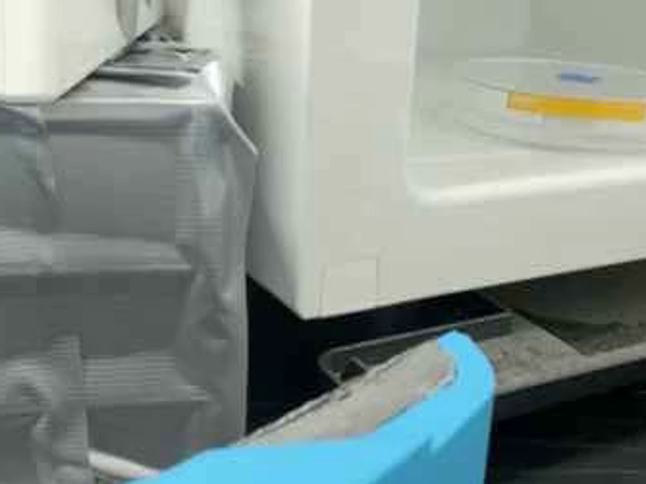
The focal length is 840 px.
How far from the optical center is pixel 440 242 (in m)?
0.251

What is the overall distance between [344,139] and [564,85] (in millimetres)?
124

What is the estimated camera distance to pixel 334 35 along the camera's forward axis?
21.9 centimetres

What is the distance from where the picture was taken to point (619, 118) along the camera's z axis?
29.2cm

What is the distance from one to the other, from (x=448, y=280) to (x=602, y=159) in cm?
7.9

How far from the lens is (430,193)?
24.8 centimetres

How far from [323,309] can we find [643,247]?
0.412 feet

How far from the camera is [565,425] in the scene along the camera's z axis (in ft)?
0.849

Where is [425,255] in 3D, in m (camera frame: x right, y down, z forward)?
(0.031, 0.004, 0.250)

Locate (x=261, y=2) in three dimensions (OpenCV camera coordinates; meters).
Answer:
(-0.017, -0.066, 0.234)

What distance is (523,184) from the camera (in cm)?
26.4

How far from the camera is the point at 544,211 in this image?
26.8 cm

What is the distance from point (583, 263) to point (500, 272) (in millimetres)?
35

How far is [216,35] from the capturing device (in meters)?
0.262

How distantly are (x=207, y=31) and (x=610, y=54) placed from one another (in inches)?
12.39

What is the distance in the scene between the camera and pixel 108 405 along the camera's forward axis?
0.208m

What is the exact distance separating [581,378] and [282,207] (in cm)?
10.5

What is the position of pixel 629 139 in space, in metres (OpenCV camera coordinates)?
(0.109, -0.036, 0.295)
